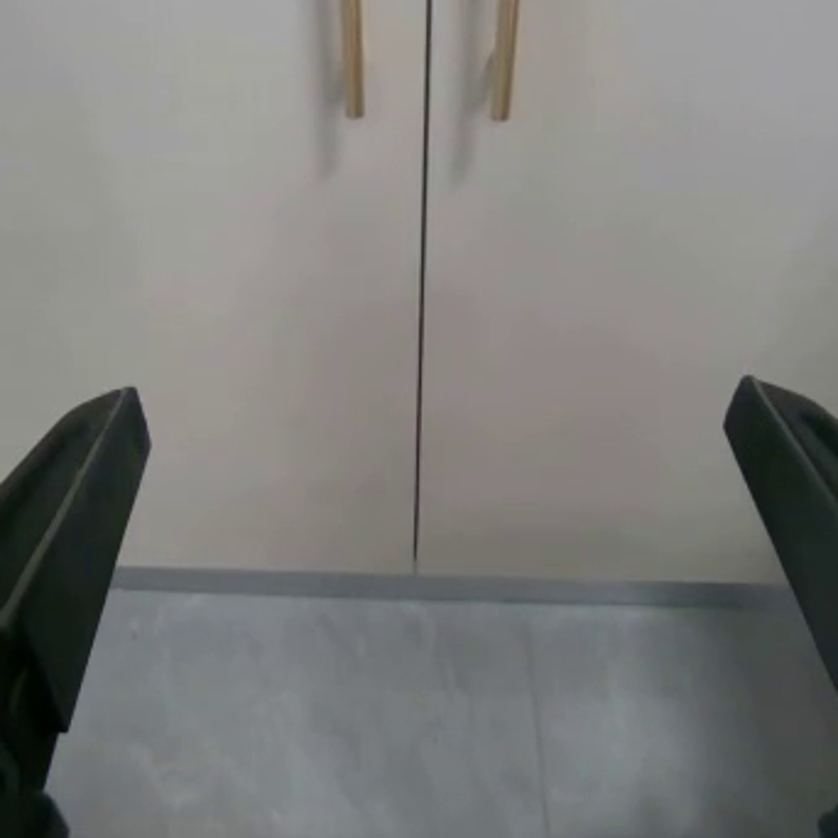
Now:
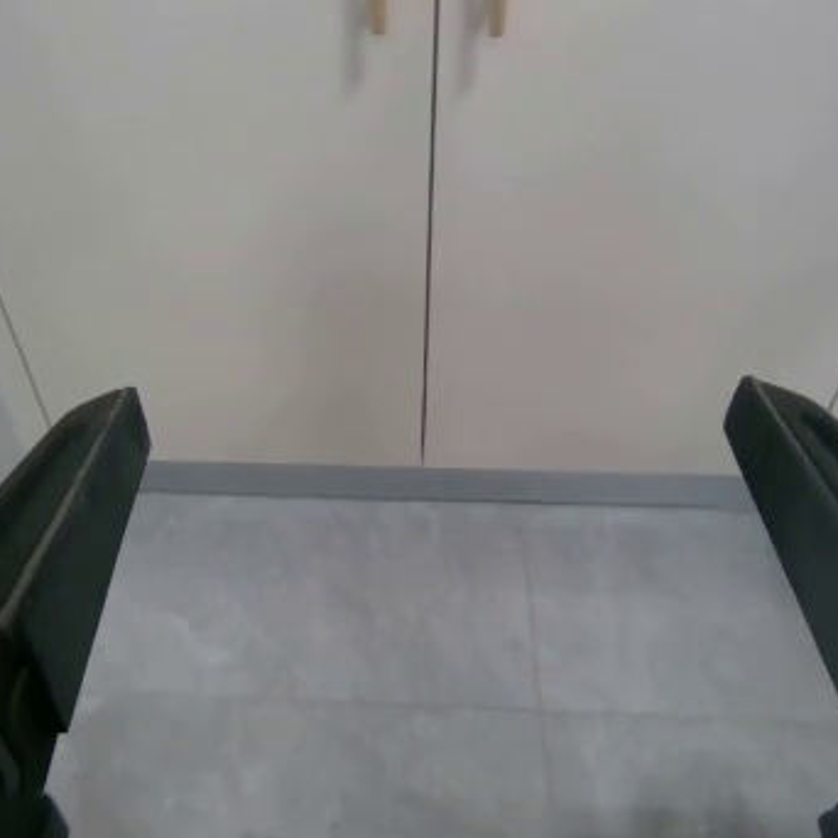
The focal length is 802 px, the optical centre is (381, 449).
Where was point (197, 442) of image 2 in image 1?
[165, 543]
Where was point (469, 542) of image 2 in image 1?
[468, 650]
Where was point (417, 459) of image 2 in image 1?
[409, 564]
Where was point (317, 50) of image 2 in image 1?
[283, 129]
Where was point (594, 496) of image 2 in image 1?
[607, 593]
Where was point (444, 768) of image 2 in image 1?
out of view
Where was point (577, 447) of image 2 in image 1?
[590, 553]
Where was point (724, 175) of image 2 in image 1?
[772, 270]
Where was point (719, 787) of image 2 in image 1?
out of view
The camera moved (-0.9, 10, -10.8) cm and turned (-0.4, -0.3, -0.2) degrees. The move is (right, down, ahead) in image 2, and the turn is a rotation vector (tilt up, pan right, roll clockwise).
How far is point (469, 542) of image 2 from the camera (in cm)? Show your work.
Same point in image 1: (468, 650)
Lens distortion: small
With the camera's turn undone = (468, 650) rotated by (0.4, 0.3, 0.2) degrees = (471, 644)
Shift in y = 644 - 542 = 102 px
Pixels from centre = 644 - 449 = 195 px
Depth = (focal length × move down - pixels from centre × move ahead) / shift = (802 × 10 - 195 × (-10.8)) / 102 = (8020 - (-2106)) / 102 = 10126 / 102 = 99.3 cm
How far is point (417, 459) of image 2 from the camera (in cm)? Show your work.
Same point in image 1: (409, 564)
Lens distortion: small
With the camera's turn undone = (409, 564) rotated by (0.4, 0.3, 0.2) degrees = (413, 558)
Shift in y = 558 - 459 = 99 px
Pixels from centre = 558 - 449 = 109 px
Depth = (focal length × move down - pixels from centre × move ahead) / shift = (802 × 10 - 109 × (-10.8)) / 99 = (8020 - (-1177.2)) / 99 = 9197.2 / 99 = 92.9 cm
